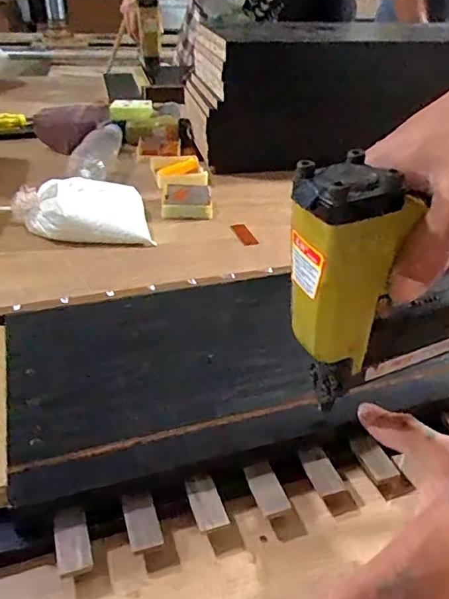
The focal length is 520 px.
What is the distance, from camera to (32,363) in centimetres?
35.5

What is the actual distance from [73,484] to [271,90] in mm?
564

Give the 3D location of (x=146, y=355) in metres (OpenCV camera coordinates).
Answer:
(-0.056, 0.040, 0.366)

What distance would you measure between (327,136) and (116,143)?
12.41 inches

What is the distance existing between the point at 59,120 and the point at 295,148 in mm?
356

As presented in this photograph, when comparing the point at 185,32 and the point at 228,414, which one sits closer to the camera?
the point at 228,414

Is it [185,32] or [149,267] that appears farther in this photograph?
[185,32]

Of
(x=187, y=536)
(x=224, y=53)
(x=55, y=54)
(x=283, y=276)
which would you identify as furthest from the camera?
(x=55, y=54)

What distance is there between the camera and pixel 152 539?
0.268 metres

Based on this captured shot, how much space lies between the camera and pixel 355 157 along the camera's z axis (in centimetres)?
24.4

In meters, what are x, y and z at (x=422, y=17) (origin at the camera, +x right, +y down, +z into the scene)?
(0.599, -0.852, 1.564)

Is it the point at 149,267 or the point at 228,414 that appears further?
the point at 149,267

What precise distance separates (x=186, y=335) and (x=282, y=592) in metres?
0.180

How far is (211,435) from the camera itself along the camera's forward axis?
1.009 feet

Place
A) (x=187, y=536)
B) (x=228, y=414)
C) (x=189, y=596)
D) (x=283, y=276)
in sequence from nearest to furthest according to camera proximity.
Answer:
(x=189, y=596), (x=187, y=536), (x=228, y=414), (x=283, y=276)

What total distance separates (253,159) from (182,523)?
573mm

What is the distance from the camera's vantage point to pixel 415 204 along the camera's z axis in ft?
0.813

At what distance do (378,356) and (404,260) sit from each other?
7.0cm

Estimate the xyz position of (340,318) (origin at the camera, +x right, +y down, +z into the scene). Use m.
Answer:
(0.058, 0.010, 0.258)

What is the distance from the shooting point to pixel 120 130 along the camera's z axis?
32.12 inches

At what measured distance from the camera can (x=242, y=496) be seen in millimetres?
312

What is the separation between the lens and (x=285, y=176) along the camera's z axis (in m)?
0.768

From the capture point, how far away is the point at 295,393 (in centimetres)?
34.3
